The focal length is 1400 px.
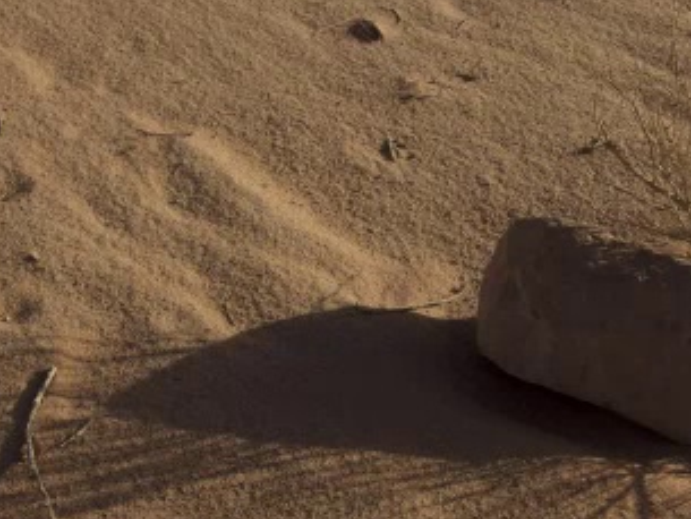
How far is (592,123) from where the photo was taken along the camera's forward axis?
3.60 metres

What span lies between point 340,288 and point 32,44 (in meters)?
1.37

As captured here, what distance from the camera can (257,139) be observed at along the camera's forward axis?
11.5ft

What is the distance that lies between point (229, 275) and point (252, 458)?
60cm

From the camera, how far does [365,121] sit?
11.7 ft

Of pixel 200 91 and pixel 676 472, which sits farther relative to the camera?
pixel 200 91

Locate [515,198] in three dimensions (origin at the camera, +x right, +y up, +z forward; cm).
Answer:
(40, 15, 331)

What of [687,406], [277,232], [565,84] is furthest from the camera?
[565,84]

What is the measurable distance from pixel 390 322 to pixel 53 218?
2.76 feet

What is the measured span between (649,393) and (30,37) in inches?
84.4

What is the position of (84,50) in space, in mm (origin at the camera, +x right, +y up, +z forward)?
(-708, 567, 3818)

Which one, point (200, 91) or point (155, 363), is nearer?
point (155, 363)

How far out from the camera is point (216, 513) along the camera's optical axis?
7.96 feet

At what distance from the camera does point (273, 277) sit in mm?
3007

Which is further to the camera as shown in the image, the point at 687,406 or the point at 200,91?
the point at 200,91

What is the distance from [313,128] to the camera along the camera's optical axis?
11.6 ft

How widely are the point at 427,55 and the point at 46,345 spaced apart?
60.8 inches

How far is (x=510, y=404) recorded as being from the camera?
266 centimetres

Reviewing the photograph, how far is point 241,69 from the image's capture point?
377 centimetres

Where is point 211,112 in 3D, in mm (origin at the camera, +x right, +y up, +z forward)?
(-342, 377, 3591)

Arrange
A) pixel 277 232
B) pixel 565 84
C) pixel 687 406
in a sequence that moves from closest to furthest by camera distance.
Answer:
pixel 687 406
pixel 277 232
pixel 565 84

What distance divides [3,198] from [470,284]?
109 centimetres

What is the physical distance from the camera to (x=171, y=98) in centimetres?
364
